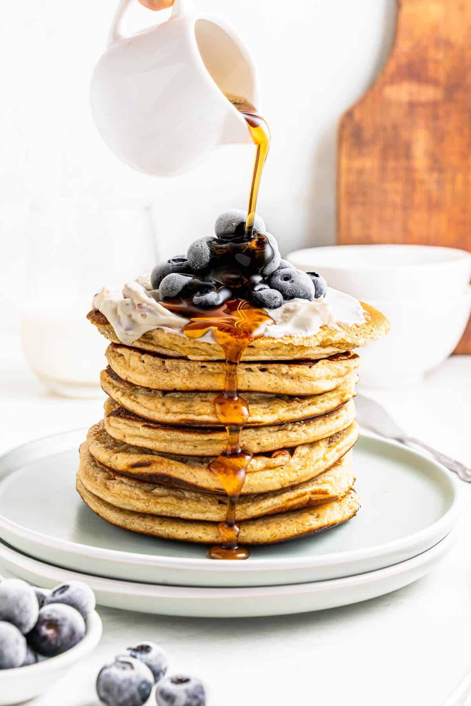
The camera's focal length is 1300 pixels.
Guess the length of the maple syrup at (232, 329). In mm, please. 167 mm
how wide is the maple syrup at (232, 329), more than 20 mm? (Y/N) Y
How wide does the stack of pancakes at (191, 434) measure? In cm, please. 10.2 cm
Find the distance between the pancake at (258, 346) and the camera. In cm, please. 46.5 cm
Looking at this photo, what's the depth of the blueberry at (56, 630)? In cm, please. 39.3 cm
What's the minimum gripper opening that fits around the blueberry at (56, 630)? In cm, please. 1.5 cm
